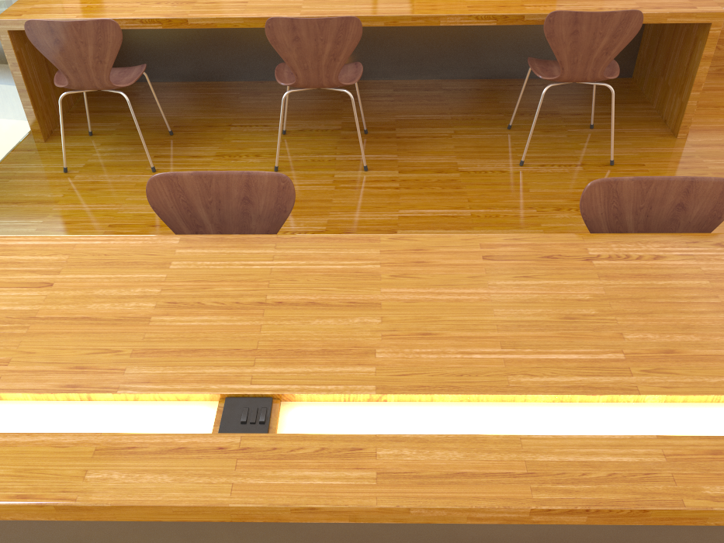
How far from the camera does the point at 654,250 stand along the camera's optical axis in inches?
64.7

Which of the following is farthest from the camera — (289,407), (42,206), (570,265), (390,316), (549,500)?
(42,206)

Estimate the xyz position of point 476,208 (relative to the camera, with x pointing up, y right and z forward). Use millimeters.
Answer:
(264, 477, 2881)

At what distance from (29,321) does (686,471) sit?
51.8 inches

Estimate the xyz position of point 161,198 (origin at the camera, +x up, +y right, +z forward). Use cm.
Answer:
(19, -53, 180)

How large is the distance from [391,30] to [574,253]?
8.15 ft

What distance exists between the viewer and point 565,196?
9.66ft

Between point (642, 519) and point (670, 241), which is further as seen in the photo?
point (670, 241)

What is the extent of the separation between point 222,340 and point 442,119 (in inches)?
94.8

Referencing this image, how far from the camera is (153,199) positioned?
70.9 inches

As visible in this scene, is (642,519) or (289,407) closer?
(642,519)

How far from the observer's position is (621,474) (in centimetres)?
116

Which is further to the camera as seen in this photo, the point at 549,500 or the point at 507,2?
the point at 507,2

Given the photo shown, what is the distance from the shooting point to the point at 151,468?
1.17m

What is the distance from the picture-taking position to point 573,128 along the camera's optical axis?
135 inches

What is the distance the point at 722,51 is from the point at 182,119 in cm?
298

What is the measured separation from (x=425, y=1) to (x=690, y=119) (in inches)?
54.0

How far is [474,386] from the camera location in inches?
51.8

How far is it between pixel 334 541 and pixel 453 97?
2946 mm

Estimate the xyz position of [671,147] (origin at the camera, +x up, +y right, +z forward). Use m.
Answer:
(0.58, 1.46, 3.27)

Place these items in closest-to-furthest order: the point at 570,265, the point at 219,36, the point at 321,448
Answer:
1. the point at 321,448
2. the point at 570,265
3. the point at 219,36

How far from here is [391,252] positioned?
1.65 meters

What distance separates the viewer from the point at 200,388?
132cm
